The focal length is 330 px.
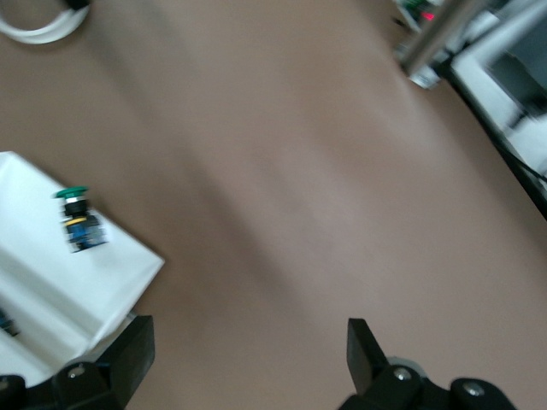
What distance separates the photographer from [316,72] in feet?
1.719

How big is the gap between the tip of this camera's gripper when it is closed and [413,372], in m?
0.081

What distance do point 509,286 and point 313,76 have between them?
447 millimetres

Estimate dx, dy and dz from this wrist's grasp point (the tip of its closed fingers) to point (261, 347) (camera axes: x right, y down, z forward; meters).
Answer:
(-0.010, 0.156, 0.341)

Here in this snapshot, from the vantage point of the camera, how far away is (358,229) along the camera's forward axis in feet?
1.680

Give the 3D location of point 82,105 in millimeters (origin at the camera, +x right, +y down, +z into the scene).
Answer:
(-310, -162, 526)

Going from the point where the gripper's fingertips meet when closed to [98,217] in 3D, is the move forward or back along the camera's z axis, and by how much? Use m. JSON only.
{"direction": "forward", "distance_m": 0.268}

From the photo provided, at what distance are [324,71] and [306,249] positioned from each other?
0.284 meters

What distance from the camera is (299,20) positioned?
528 millimetres

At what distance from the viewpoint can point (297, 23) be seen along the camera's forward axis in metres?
0.528

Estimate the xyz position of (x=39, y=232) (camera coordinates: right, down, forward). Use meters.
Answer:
(-0.317, 0.036, 0.440)

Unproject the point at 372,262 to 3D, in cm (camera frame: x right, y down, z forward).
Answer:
(14.9, 8.7, 51.0)

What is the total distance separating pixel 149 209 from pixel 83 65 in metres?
0.259

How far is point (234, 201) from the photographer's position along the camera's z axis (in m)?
0.516

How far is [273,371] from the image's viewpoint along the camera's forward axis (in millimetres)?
503

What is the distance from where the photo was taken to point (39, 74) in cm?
52.9

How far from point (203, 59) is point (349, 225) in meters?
0.350

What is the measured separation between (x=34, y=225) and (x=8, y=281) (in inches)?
3.07

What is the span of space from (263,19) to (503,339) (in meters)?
0.626

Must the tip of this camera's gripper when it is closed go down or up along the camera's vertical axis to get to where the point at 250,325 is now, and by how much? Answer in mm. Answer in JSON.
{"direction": "down", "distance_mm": 123}

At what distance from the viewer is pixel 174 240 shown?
514mm

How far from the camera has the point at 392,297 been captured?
1.663ft
